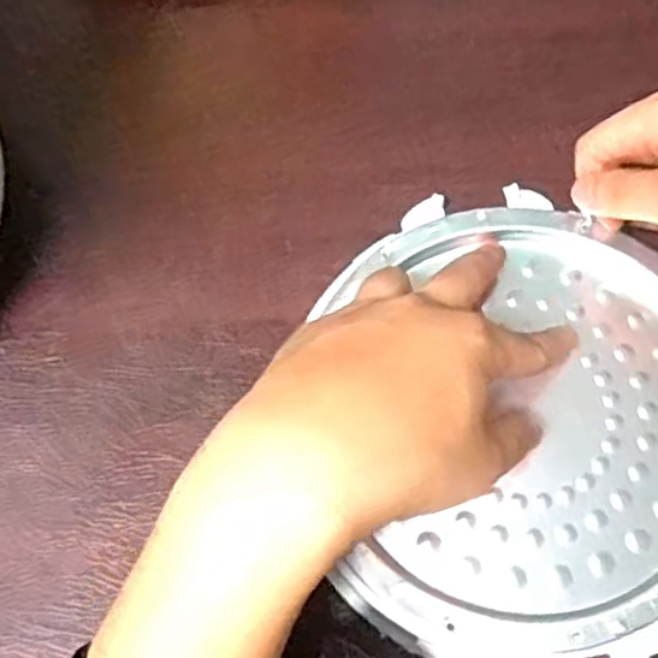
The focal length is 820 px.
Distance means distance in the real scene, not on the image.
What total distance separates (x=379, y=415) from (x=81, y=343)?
0.187m

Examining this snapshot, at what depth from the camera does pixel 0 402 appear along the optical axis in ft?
1.188

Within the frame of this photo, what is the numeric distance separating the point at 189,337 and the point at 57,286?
64 mm

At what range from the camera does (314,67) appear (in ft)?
1.394

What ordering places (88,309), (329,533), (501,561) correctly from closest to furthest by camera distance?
(329,533) → (501,561) → (88,309)

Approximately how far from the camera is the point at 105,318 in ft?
1.233

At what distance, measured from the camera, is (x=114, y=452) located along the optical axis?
1.143 feet

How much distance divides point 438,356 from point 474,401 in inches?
0.71

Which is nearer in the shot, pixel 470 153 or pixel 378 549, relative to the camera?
pixel 378 549

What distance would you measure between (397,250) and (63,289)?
5.94 inches

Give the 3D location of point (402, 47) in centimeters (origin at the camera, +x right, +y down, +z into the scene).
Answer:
(3.9, -14.7, 43.5)

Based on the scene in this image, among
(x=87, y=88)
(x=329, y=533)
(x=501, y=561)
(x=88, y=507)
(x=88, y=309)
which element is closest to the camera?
(x=329, y=533)

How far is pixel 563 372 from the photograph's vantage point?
337 millimetres

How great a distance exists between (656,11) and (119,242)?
0.313 m

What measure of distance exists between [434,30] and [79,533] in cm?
30.6

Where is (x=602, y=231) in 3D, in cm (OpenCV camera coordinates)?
(12.2, -4.3, 35.7)

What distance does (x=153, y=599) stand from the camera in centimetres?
22.1

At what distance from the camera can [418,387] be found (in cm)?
23.9

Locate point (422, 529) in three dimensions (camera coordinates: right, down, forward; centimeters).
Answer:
(3.6, 7.8, 31.2)

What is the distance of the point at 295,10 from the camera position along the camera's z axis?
0.439 metres

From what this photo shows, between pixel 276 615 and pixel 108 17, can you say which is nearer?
pixel 276 615

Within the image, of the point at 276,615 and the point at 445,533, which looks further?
the point at 445,533

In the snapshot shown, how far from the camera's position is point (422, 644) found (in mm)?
300
